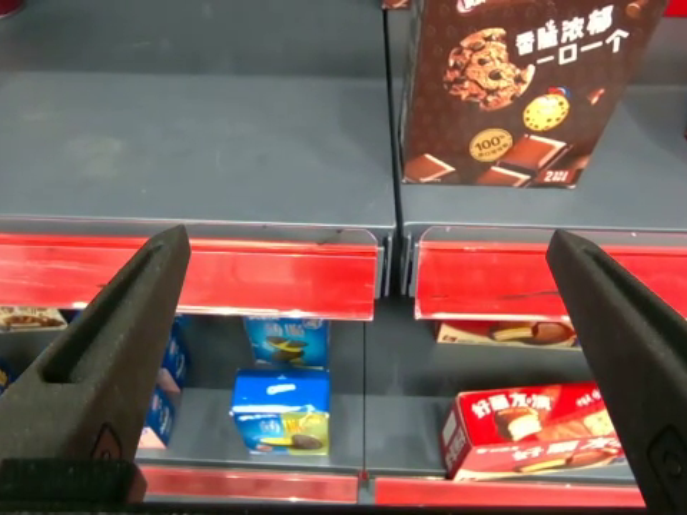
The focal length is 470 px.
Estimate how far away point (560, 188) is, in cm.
23.5
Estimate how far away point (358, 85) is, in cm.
29.9
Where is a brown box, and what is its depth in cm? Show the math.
Position in the image: (523, 63)
Edges: (405, 93), (621, 93)
Span in pixels = 621 - 405 = 216 px
Actual span: about 9.0 cm
Depth = focal length * actual span / span in pixels = 470 * 9.0 / 216 = 19.6 cm
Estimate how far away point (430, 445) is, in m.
0.525
